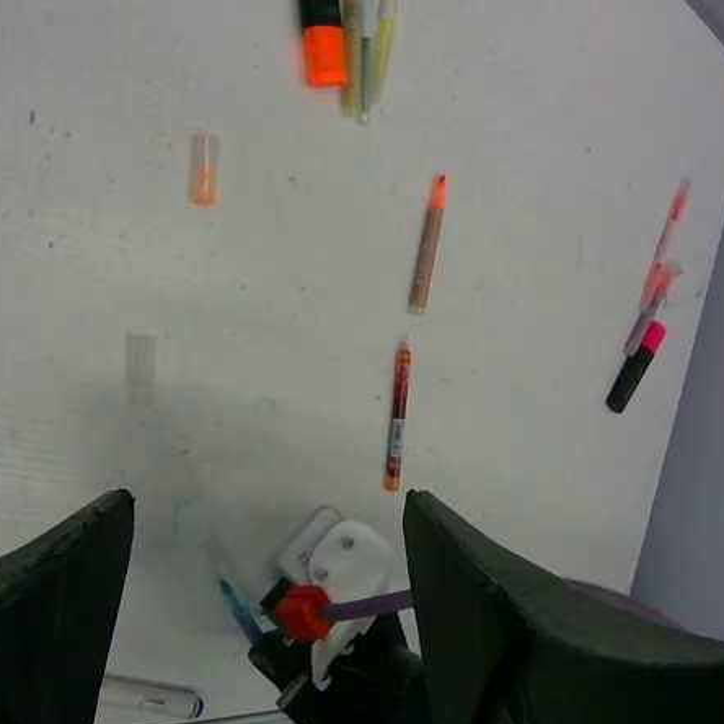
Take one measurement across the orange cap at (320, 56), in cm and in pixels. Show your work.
Physical size ≈ 2.6 cm
Edge pixels: (305, 56), (346, 56)
Size in the image = 346 − 305 = 41 px
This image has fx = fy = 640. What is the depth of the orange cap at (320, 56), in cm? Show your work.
Distance = focal length × physical size ÷ size in the image = 640 × 2.6 ÷ 41 = 40.6 cm
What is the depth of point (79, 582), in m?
0.111
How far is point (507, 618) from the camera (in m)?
0.081
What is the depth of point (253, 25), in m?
0.380
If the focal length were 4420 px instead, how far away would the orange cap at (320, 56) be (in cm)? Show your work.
Distance = focal length × physical size ÷ size in the image = 4420 × 2.6 ÷ 41 = 280.3 cm
